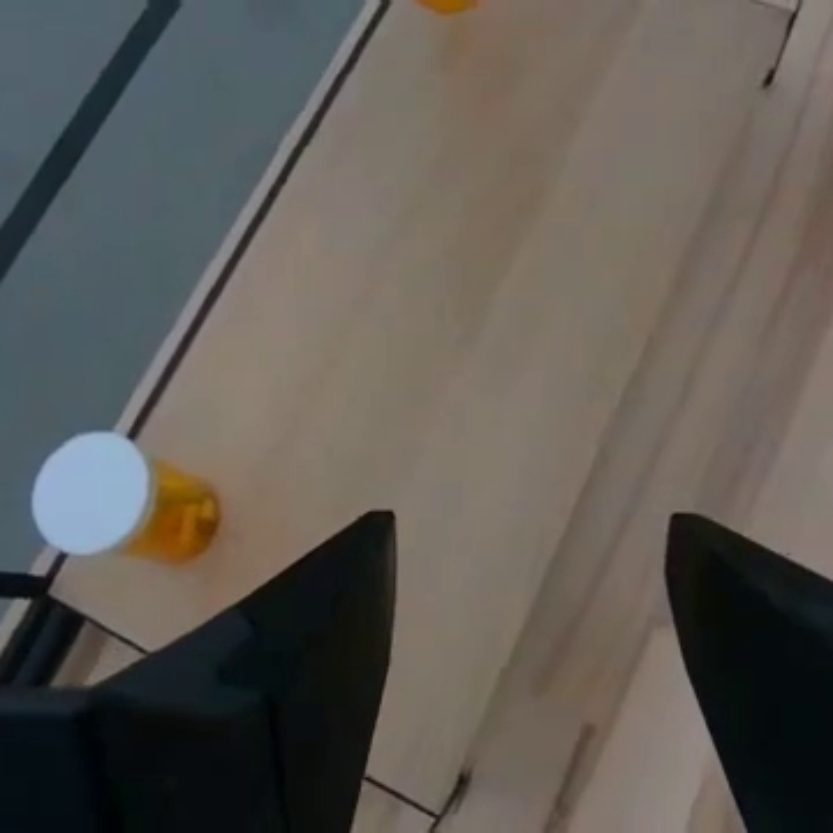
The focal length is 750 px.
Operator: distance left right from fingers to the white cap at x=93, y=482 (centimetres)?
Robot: left: 14.8 cm
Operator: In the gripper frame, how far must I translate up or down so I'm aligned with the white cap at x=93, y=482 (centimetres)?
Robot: down: 5.6 cm
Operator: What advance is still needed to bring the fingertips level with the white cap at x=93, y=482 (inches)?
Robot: 5.8 in
